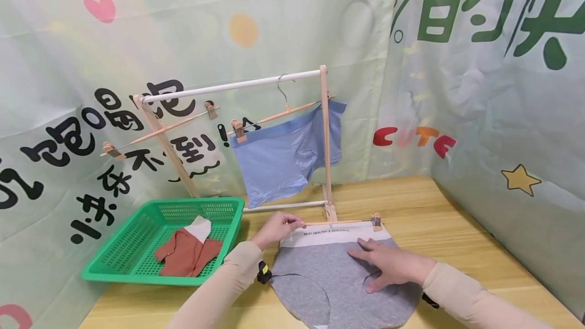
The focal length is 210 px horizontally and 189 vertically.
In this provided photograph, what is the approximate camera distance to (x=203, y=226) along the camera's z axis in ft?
2.25

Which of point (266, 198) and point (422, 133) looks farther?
point (422, 133)

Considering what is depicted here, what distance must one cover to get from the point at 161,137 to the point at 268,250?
17.44 inches

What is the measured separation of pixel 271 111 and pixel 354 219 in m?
0.42

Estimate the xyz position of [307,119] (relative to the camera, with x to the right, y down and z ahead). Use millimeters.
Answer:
(47, -127, 551)

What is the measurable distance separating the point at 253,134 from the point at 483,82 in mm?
521

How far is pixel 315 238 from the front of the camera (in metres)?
0.60

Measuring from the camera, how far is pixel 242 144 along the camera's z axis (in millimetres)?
475

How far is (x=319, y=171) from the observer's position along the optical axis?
30.51 inches

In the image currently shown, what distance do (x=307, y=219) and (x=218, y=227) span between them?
0.961 feet

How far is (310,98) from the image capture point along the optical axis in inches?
22.93

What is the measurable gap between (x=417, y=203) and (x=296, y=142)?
1.444 ft

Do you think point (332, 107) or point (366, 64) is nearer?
point (366, 64)

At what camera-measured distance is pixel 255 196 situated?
540mm

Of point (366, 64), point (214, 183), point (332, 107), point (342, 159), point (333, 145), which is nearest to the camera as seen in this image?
point (366, 64)

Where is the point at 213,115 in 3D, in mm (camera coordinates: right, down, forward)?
(-213, -153, 605)

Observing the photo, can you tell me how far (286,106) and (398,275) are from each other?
45.0 centimetres

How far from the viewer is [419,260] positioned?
15.02 inches

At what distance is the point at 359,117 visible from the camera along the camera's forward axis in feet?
2.01

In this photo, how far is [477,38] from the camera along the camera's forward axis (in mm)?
444

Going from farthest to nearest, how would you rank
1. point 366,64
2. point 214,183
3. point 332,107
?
point 214,183 → point 332,107 → point 366,64

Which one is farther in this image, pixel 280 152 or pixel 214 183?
pixel 214 183

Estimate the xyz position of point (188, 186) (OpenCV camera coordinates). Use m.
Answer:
(-0.307, 0.076, 0.658)
